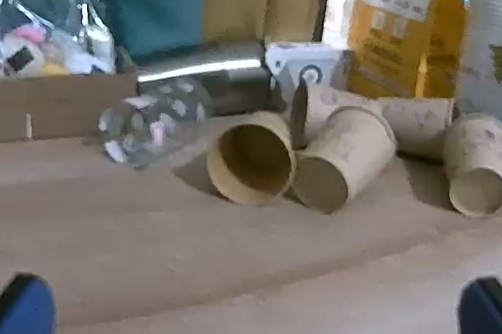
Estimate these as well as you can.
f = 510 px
If x runs from the photo's left edge rightward, is the tan paper cup at (248, 162)'s x minus the brown paper cup at (354, 147)'s x negative?
yes
Would pushing the tan paper cup at (248, 162) to the right, as seen from the camera, move it toward the brown paper cup at (354, 147)?
yes
